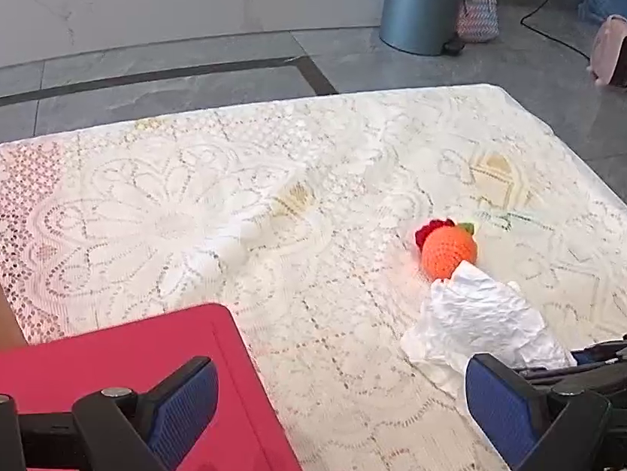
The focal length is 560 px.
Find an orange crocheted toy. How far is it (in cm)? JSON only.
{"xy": [445, 243], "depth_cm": 41.5}
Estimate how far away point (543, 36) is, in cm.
206.7
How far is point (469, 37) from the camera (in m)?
1.851
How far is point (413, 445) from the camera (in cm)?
32.3
